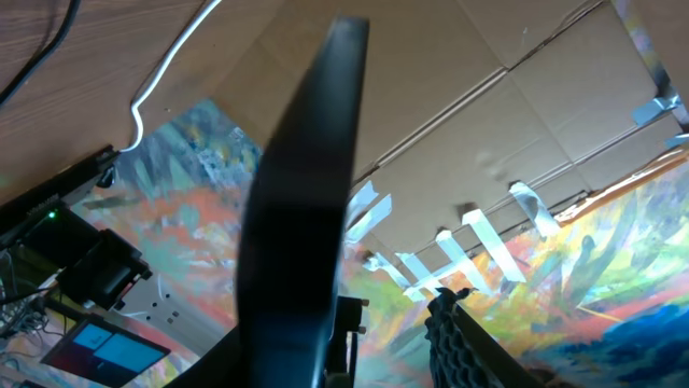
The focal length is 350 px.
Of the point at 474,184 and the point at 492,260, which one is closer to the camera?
the point at 474,184

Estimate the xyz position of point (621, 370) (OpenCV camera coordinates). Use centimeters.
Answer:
(102.2, 65.0, 128.3)

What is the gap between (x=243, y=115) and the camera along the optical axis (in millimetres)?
928

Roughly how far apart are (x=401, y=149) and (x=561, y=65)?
1.321 ft

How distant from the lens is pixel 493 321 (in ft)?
4.073

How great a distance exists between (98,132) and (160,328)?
27.2 centimetres

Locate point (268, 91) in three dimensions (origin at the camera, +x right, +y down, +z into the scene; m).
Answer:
(-0.194, -0.260, 0.879)

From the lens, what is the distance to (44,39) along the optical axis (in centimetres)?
24.2

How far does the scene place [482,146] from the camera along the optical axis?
0.894 metres

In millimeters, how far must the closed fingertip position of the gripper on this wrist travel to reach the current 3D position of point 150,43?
405

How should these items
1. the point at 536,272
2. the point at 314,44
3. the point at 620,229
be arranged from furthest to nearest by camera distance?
the point at 536,272
the point at 620,229
the point at 314,44

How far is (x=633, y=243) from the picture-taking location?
0.969m

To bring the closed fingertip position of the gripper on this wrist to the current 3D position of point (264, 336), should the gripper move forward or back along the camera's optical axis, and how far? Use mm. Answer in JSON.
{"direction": "back", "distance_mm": 46}

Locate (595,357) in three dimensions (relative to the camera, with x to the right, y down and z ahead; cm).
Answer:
(91.5, 59.5, 126.6)

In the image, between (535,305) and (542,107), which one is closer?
(542,107)

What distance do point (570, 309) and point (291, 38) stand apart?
119.6cm

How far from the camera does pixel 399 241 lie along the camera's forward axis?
110.0 centimetres

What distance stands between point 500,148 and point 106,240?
849 mm

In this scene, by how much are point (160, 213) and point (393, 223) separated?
765 millimetres

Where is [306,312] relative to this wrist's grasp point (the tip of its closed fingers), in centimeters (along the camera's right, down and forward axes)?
(-0.4, -1.8, -4.7)

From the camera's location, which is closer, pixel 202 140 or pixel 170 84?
pixel 170 84

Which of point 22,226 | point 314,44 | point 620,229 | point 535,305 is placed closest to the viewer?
point 22,226

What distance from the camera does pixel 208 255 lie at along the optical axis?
124.2 centimetres

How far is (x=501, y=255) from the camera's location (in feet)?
3.531

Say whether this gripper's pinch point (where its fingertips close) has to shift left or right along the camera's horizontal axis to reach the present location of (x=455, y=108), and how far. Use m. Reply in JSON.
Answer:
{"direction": "right", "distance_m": 0.269}

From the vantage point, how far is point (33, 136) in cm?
33.2

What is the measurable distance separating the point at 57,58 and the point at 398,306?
1195mm
